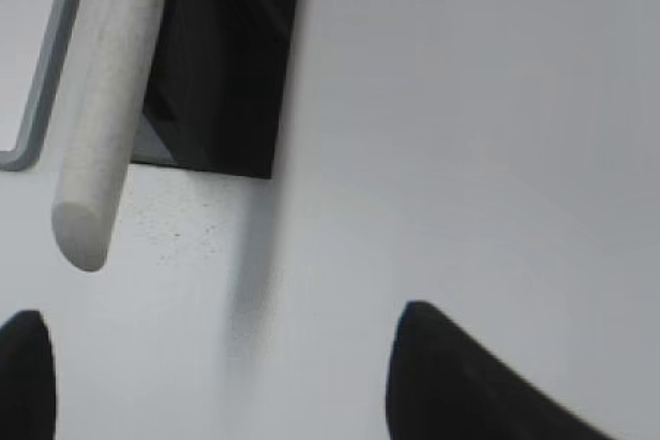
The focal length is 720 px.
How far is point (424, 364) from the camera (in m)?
0.10
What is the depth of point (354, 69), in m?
0.39
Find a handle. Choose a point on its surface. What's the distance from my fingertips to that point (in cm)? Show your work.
Where the fingertips would meet: pixel (223, 365), depth ≈ 12.1 cm
Handle: pixel (99, 154), depth ≈ 23.2 cm
Ahead = object depth − fingertip depth = 23.2 − 12.1 = 11.1 cm
Right of the fingertips ≈ -4.1 cm
Down from the fingertips ≈ -4.5 cm
Total distance = √(ahead² + right² + down²) = √(11.1² + (-4.1)² + (-4.5)²) = 12.7 cm
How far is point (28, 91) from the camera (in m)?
0.40
